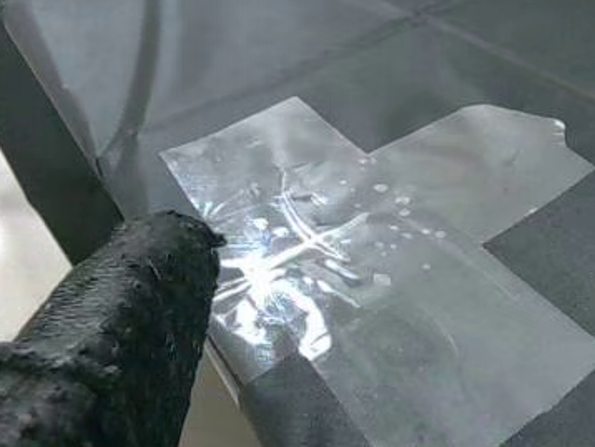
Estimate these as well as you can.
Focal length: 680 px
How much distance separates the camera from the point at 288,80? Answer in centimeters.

26.7

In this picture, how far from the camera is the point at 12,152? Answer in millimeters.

830

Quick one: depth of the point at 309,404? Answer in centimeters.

15.6

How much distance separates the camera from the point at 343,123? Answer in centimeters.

23.7

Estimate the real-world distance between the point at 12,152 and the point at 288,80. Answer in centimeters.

65.1

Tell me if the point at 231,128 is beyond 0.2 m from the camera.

Yes.

